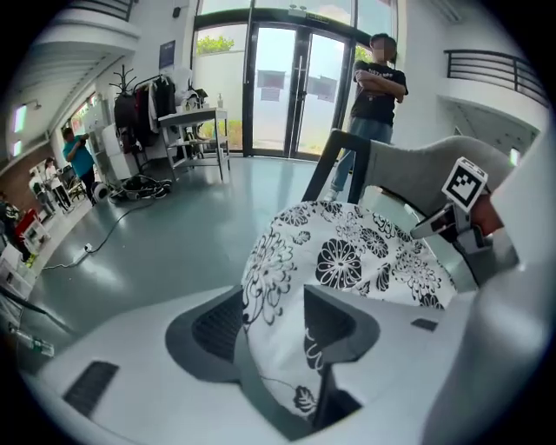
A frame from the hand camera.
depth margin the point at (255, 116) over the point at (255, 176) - 0.2 metres
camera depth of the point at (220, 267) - 0.6 metres
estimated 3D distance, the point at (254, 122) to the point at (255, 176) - 1.1 metres
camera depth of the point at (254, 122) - 1.8 metres
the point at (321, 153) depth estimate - 2.2 metres
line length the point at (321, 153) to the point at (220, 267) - 2.5 metres
